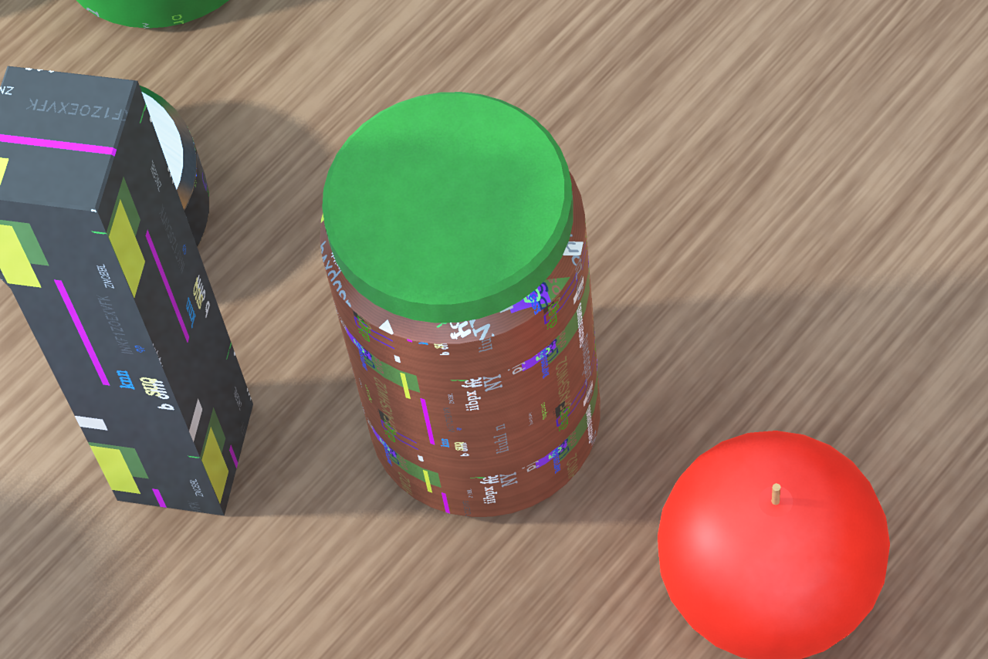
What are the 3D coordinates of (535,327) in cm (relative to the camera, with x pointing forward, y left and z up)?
(72.2, -1.2, 0.1)

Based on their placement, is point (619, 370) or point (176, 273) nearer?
point (176, 273)

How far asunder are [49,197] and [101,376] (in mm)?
104

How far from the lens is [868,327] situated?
2.795 ft

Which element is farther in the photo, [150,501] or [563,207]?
[150,501]

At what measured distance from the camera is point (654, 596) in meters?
0.809

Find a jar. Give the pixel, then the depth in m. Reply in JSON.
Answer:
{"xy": [465, 301], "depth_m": 0.699}

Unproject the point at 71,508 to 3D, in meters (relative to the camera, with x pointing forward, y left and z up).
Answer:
(0.841, 0.147, -0.062)

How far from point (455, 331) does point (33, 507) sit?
0.680ft

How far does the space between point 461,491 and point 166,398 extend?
0.354 feet

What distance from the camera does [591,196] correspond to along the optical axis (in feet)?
2.909

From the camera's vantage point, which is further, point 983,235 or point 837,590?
point 983,235

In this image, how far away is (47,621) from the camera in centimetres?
82.1

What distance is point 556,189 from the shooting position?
71.3 centimetres

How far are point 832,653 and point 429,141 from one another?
22.0 cm

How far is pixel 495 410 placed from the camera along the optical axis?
0.754 meters

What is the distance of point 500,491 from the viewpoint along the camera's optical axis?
80.5 cm

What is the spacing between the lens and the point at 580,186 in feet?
2.917
